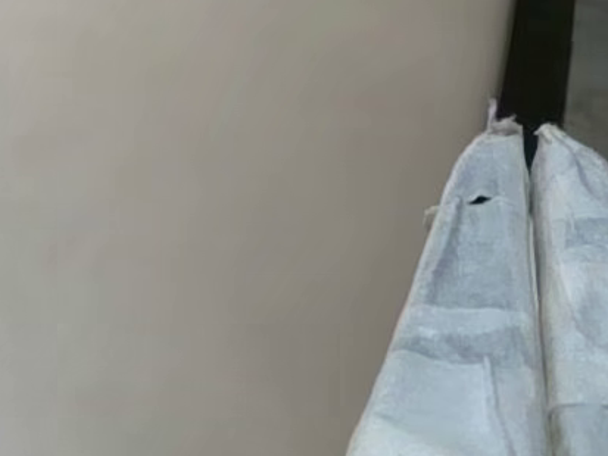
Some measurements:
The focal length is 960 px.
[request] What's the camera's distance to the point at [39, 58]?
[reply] Roughly 20.6 inches
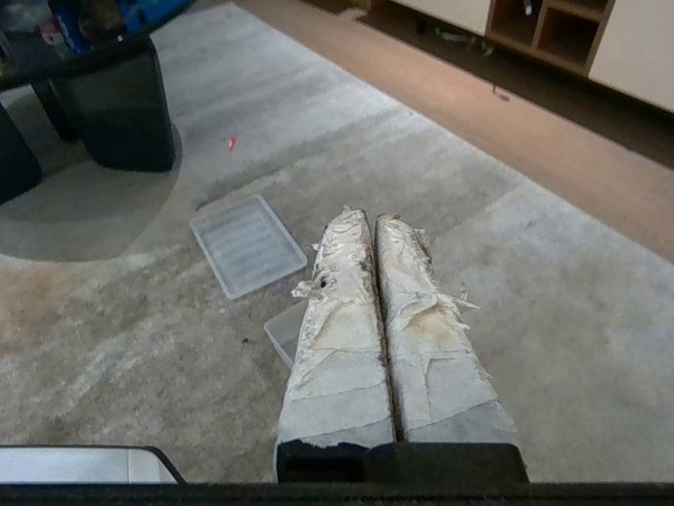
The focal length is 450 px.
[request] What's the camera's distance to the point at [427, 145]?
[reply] Roughly 49.6 inches
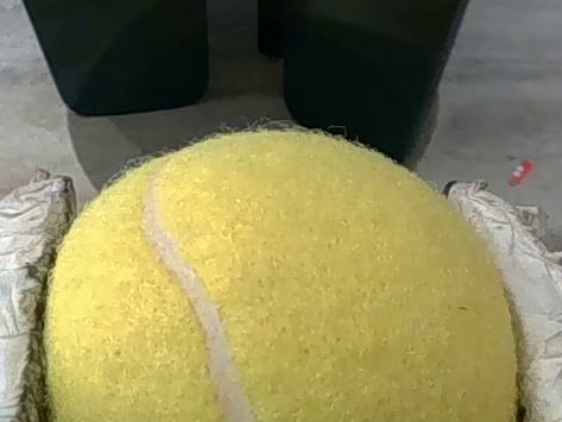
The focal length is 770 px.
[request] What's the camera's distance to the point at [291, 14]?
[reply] Roughly 44.4 inches
